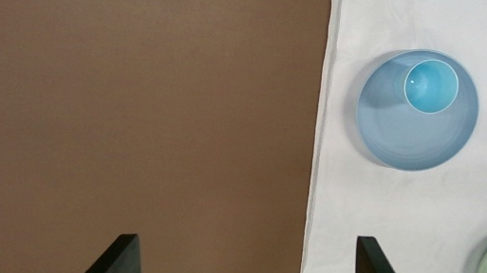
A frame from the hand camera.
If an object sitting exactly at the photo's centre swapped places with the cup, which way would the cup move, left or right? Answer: left
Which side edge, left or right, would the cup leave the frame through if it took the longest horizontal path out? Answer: left
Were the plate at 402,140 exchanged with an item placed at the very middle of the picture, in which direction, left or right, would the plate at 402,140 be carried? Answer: left
